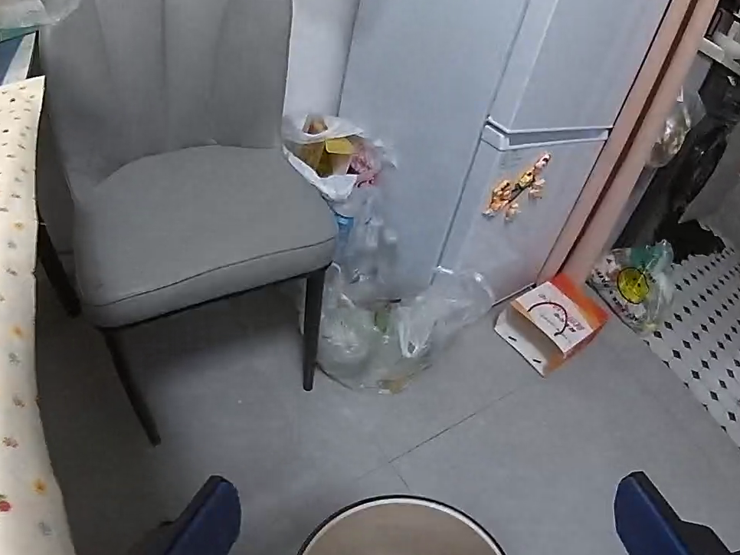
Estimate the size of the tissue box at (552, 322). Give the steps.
Physical size: about 21.9 cm
Opposite edges: (522, 293), (580, 349)
Size in the image = sqrt((580 - 522)^2 + (349 - 293)^2) = 81 px
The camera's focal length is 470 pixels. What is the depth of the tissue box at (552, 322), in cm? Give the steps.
Depth = focal length * physical size / size in the image = 470 * 21.9 / 81 = 127.1 cm
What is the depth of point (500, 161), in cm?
85.4
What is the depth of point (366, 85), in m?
1.021
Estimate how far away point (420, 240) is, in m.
1.094
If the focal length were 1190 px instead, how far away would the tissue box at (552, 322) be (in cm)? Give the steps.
Depth = focal length * physical size / size in the image = 1190 * 21.9 / 81 = 321.7 cm
